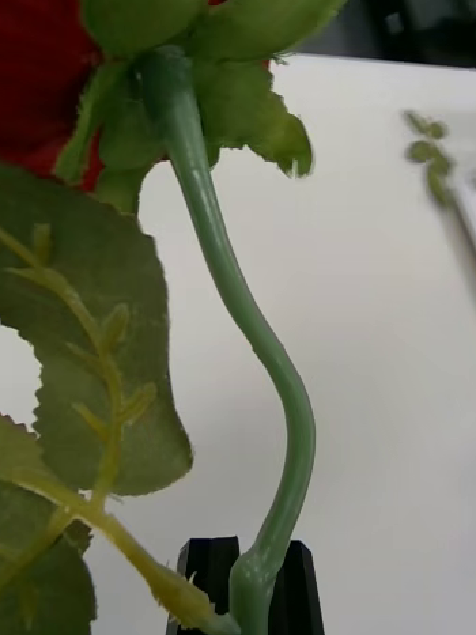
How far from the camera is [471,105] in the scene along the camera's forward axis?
2.823 feet

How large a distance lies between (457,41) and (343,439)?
2.110 m

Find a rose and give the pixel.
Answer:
(46, 3)

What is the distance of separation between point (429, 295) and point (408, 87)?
1.087 ft

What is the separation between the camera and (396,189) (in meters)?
0.692

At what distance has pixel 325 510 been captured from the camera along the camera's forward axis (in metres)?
0.513

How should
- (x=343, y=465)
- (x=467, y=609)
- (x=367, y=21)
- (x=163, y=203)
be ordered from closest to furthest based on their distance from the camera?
(x=163, y=203) < (x=343, y=465) < (x=467, y=609) < (x=367, y=21)

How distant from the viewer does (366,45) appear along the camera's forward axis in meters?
2.072

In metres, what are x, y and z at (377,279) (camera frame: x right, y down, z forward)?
(0.166, -0.046, 0.630)

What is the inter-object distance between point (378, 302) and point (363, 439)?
16.1cm

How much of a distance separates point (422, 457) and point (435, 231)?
1.005 ft

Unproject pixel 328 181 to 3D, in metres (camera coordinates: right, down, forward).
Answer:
(0.108, -0.162, 0.626)

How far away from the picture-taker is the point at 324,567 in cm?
49.7

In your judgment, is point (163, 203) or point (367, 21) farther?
point (367, 21)

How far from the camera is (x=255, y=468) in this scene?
483 millimetres

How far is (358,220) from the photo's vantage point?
63.7cm

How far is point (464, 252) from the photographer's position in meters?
0.744

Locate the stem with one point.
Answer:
(246, 316)

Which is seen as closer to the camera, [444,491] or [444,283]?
[444,491]
